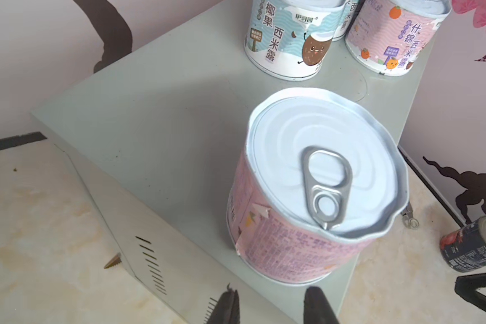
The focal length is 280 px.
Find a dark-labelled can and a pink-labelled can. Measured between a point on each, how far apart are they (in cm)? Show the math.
Dark-labelled can: pixel (482, 244), depth ≈ 50.9 cm
Pink-labelled can: pixel (319, 190), depth ≈ 11.2 cm
Difference in the image plane ≈ 39.3 cm
Depth difference = 50.9 − 11.2 = 39.7 cm
Distance = √(difference in the image plane² + depth difference²) = √(39.3² + 39.7²) = 55.9 cm
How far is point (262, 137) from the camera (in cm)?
11.9
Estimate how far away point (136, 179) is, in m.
0.161
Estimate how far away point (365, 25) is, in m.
0.265
